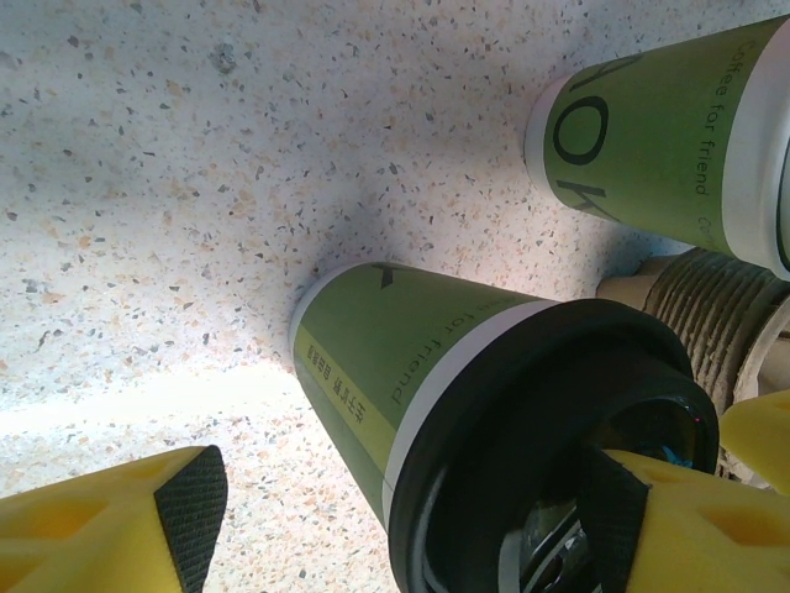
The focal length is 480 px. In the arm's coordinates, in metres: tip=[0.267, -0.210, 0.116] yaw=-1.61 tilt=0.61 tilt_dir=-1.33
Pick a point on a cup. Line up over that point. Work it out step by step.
Cup: at (407, 358)
Going straight down, the gripper lands at: (401, 472)
Gap right in the image ≈ 0.015 m
Gap up in the image ≈ 0.013 m
Image right, in the arm's axes = (cos(yaw), sin(yaw)) = (cos(-1.61), sin(-1.61)) = (-0.039, -0.999)
Image up, in the arm's axes = (-sin(yaw), cos(yaw)) = (0.999, -0.039)
Move = gap right × image right + gap up × image up = 0.015 × (-0.039, -0.999) + 0.013 × (0.999, -0.039) = (0.012, -0.015) m
New position = tip + move = (0.267, -0.210) + (0.012, -0.015) = (0.279, -0.225) m
Distance to move = √(0.012² + (-0.015)²) = 0.019 m
Already lined up (within 0.02 m)? 0.019 < 0.02, so yes
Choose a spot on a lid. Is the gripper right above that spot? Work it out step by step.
Lid: at (543, 420)
Going straight down, the gripper lands at: (401, 472)
Gap right in the image ≈ 0.022 m
Gap up in the image ≈ 0.012 m
Image right, in the arm's axes = (cos(yaw), sin(yaw)) = (cos(-1.61), sin(-1.61)) = (-0.039, -0.999)
Image up, in the arm's axes = (-sin(yaw), cos(yaw)) = (0.999, -0.039)
Move = gap right × image right + gap up × image up = 0.022 × (-0.039, -0.999) + 0.012 × (0.999, -0.039) = (0.011, -0.022) m
New position = tip + move = (0.267, -0.210) + (0.011, -0.022) = (0.278, -0.232) m
Distance to move = √(0.011² + (-0.022)²) = 0.025 m
Lined up (within 0.02 m)? 0.025 ≥ 0.02, so no
